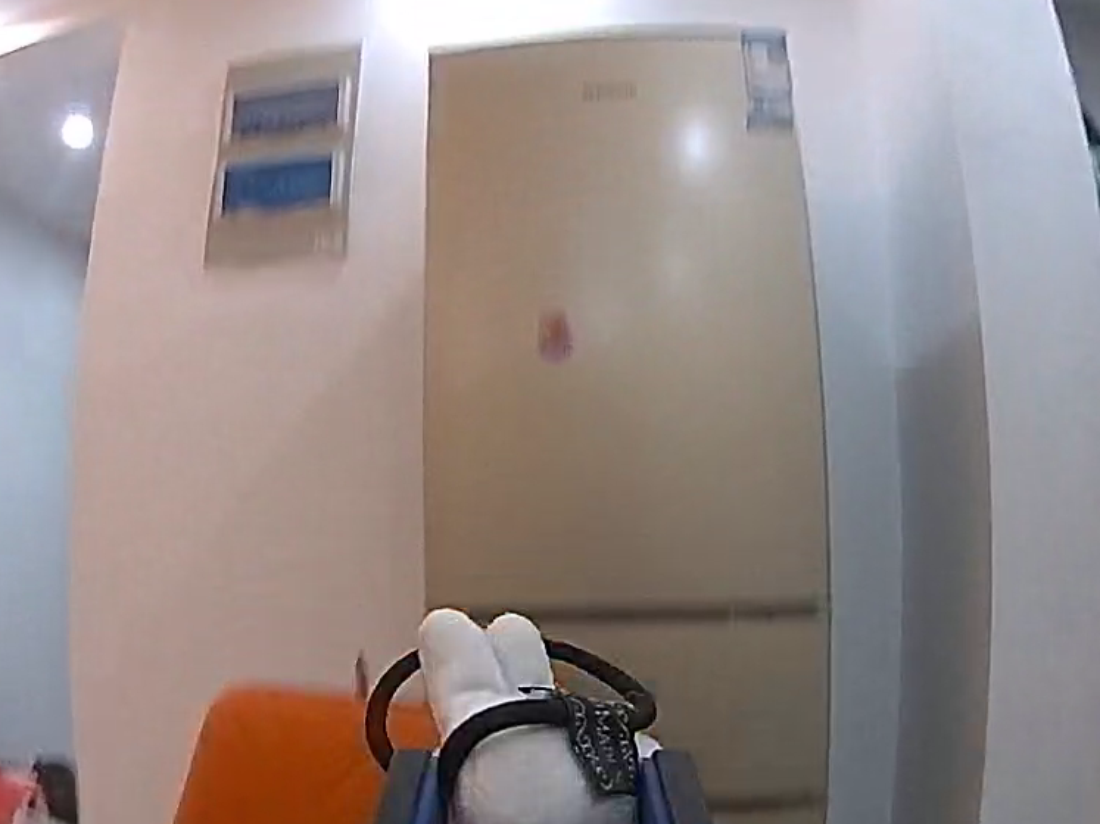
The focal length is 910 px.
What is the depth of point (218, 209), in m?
1.740
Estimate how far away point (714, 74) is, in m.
1.129
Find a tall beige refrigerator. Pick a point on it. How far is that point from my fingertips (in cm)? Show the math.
Where the fingertips would meet: pixel (547, 790), depth ≈ 12.9 cm
Tall beige refrigerator: pixel (626, 421), depth ≈ 112.6 cm
Forward = object depth - fingertip depth = 112.6 - 12.9 = 99.7 cm
Right of the fingertips ≈ 10.7 cm
Down from the fingertips ≈ -18.7 cm
Total distance = √(forward² + right² + down²) = √(99.7² + 10.7² + (-18.7)²) = 102.0 cm
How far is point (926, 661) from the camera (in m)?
1.429
